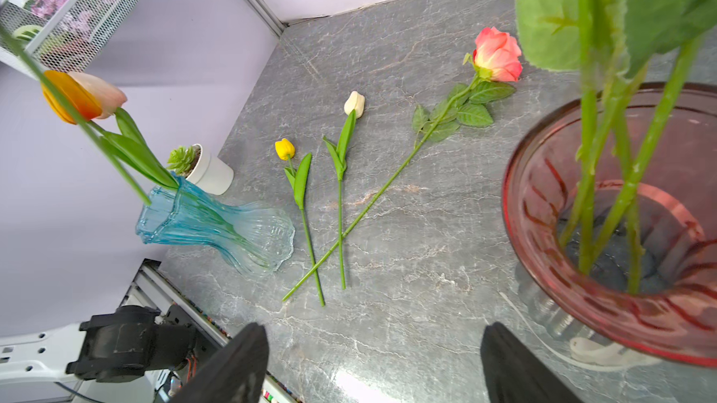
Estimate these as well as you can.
Please estimate how far the maroon vase near (690, 306) lies ahead of the gripper tips along its pointing axis. Answer in cm.
1.2 centimetres
Say the move that gets the fingers lined up with the maroon vase near (690, 306). Answer in cm.
12.2 centimetres right and 0.3 centimetres up
